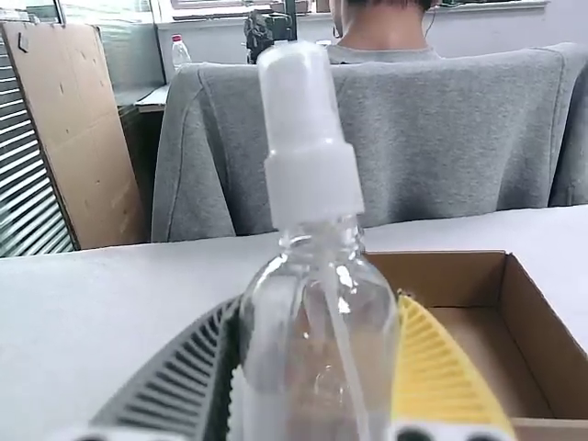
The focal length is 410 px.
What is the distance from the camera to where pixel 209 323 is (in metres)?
0.109

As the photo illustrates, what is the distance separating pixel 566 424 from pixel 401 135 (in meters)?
0.362

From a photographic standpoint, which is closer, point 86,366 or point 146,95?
point 86,366

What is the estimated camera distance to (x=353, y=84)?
1.524 feet

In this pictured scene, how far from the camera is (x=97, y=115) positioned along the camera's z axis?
4.037ft

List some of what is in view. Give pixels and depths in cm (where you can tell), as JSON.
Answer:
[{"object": "box", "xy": [478, 304], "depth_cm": 34.9}, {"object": "clear bottle", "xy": [317, 322]}]

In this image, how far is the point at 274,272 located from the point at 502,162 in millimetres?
492

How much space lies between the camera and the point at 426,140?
50.0cm

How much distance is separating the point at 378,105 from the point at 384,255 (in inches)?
8.18

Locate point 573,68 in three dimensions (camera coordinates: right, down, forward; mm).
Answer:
(309, -173, 459)

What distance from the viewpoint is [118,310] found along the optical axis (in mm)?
380

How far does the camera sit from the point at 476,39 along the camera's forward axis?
2215 millimetres

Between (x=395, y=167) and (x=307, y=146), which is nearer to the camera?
(x=307, y=146)

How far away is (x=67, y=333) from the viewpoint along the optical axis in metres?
0.357

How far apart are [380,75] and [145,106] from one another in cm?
136.1

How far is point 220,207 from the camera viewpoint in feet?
1.745

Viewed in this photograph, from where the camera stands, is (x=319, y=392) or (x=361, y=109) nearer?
(x=319, y=392)

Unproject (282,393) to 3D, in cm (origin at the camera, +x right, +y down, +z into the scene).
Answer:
(-0.3, 4.1, 10.2)
